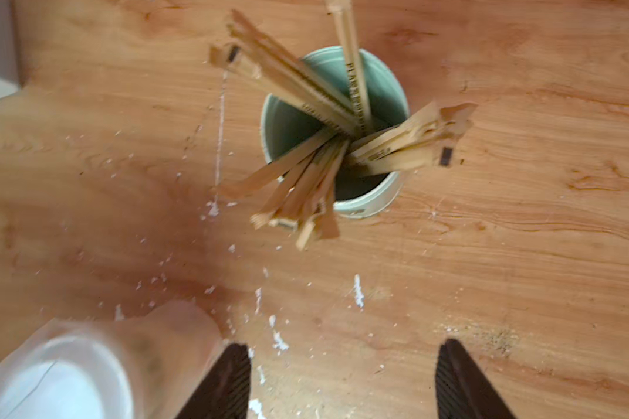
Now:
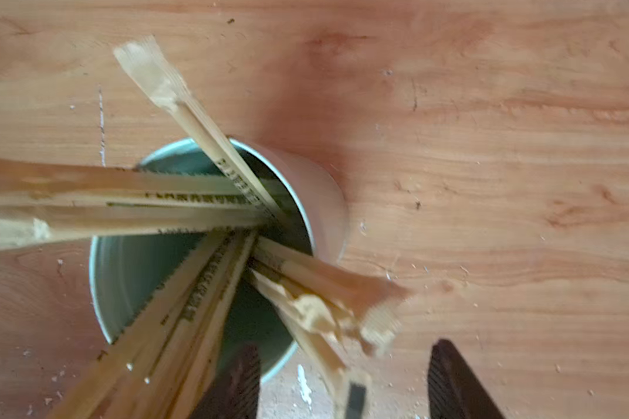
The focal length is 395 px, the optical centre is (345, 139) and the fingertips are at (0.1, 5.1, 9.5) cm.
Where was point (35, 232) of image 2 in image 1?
[254, 72]
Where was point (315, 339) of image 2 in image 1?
[417, 145]
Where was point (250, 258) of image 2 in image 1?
[348, 149]
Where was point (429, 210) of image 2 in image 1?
[471, 166]
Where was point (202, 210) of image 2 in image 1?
[326, 106]
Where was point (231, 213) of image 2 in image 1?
[340, 117]
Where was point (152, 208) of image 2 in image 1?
[303, 89]
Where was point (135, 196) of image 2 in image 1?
[297, 75]
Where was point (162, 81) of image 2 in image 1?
out of view
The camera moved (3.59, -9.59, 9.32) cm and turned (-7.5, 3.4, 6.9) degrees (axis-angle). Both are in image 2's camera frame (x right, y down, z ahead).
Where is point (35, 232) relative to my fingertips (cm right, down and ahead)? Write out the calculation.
In image 1: (254, 72)
Lens distortion: small
With the camera's turn undone = (254, 72) rotated by (7.5, -3.4, -6.9) degrees = (215, 29)
Shift in y = 29 - 232 = -203 px
Pixels from centre = 29 - 139 = -110 px
Depth = (focal length × move down - pixels from centre × move ahead) / shift = (395 × (-9.59) - (-110) × 9.32) / (-203) = (-3788.05 - (-1025.2)) / (-203) = -2762.85 / (-203) = 13.6 cm
Right of the camera ≈ -10.7 cm
Down from the camera ≈ 3.0 cm
From the fingertips = (right, down, depth) - fingertips = (-10.7, 3.0, 13.6) - (0.1, 5.1, 9.5) = (-10.8, -2.1, 4.1) cm
Between the fingers? no
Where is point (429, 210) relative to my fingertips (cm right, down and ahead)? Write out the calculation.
In image 1: (471, 166)
Lens distortion: small
With the camera's turn undone = (471, 166) rotated by (7.5, -3.4, -6.9) degrees = (445, 101)
Shift in y = 101 - 210 = -109 px
Pixels from centre = 101 - 139 = -38 px
Depth = (focal length × move down - pixels from centre × move ahead) / shift = (395 × (-9.59) - (-38) × 9.32) / (-109) = (-3788.05 - (-354.16)) / (-109) = -3433.89 / (-109) = 31.5 cm
Right of the camera ≈ 6.8 cm
Down from the camera ≈ 5.3 cm
From the fingertips = (right, down, depth) - fingertips = (6.8, 5.3, 31.5) - (0.1, 5.1, 9.5) = (6.7, 0.2, 22.0) cm
Between the fingers? no
